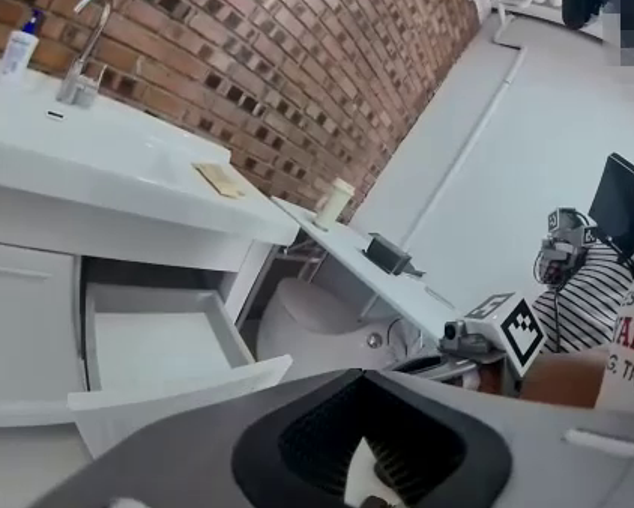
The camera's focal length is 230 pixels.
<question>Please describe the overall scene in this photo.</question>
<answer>The photo shows a tilted view of an indoor space with a white sink and faucet set against a reddish-brown, brick-patterned wall, with an open, empty drawer in the cabinet below. Beside the sink is a narrow white surface holding a pale cup and a dark box-like object. On the right, a device bearing a black-and-white square marker is visible near a person in striped clothing, and part of a dark gripper appears at the bottom.</answer>
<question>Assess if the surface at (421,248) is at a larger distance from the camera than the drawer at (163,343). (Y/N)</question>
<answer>Y</answer>
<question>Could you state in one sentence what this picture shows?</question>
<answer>The picture shows a washroom-like area with a white sink, an open drawer beneath it, a brick-patterned wall, and marked camera equipment on the right.</answer>
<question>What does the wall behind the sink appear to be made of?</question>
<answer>The wall behind the sink appears to be made of brick or brick-patterned tile.</answer>
